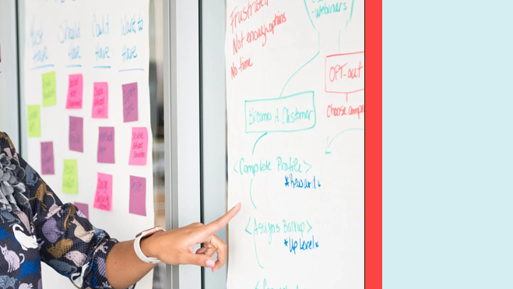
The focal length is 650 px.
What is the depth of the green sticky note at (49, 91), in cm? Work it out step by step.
Edges: (48, 72), (49, 106)
Actual size ~ 9.4 cm
Apparent size = sqrt((49 - 48)**2 + (106 - 72)**2) = 34 px
Depth = focal length * actual size / apparent size = 650 * 9.4 / 34 = 179.7 cm
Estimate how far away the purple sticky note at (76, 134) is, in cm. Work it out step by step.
Edges: (76, 116), (75, 151)
Actual size ~ 9.2 cm
Apparent size = sqrt((76 - 75)**2 + (151 - 116)**2) = 35 px
Depth = focal length * actual size / apparent size = 650 * 9.2 / 35 = 170.9 cm
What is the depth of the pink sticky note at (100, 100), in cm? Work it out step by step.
Edges: (100, 81), (99, 118)
Actual size ~ 9.3 cm
Apparent size = sqrt((100 - 99)**2 + (118 - 81)**2) = 37 px
Depth = focal length * actual size / apparent size = 650 * 9.3 / 37 = 163.4 cm
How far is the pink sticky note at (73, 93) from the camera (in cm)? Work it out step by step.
Edges: (75, 73), (74, 109)
Actual size ~ 9.3 cm
Apparent size = sqrt((75 - 74)**2 + (109 - 73)**2) = 36 px
Depth = focal length * actual size / apparent size = 650 * 9.3 / 36 = 167.9 cm
